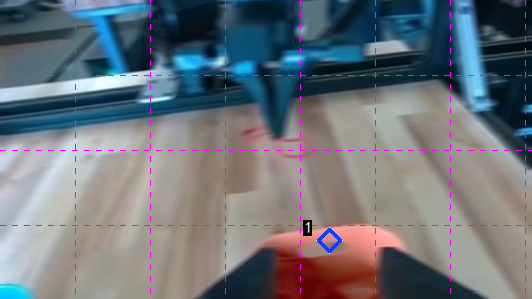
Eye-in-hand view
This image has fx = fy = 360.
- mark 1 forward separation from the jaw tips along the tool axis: 128 millimetres
